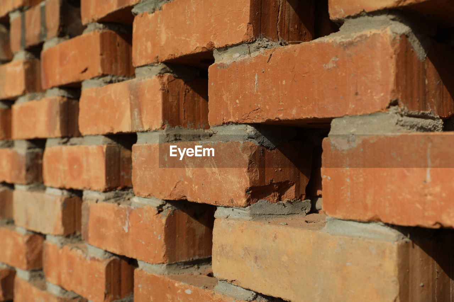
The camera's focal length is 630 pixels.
Depth reading at the orange brick at (222,172), in cm? Leave out the unit. Answer: 67.7
How much distance lies between pixel (384,50) and the orange brick at (222,172), point to point, in cm? Leave out the unit. Answer: 21.6
Pixel (72,234) or pixel (350,164): which one is nearer the camera? Answer: pixel (350,164)
Depth reading at pixel (384,50), in cm? Leave out the unit. Answer: 56.6
Estimate the distance that separates pixel (269,73) and pixel (72,234). [cm] Leave out the unit. Answer: 47.8
Say the depth of pixel (269,73). [cm] Leave out the unit. Answer: 63.8
